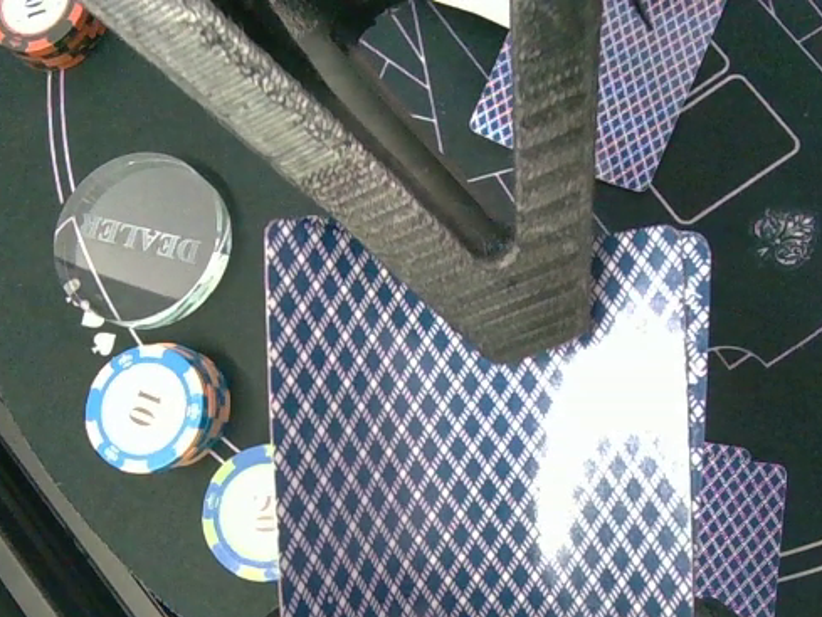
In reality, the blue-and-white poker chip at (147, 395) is 1.6 in wide.
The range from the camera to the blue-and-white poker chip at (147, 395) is 8.0 in.
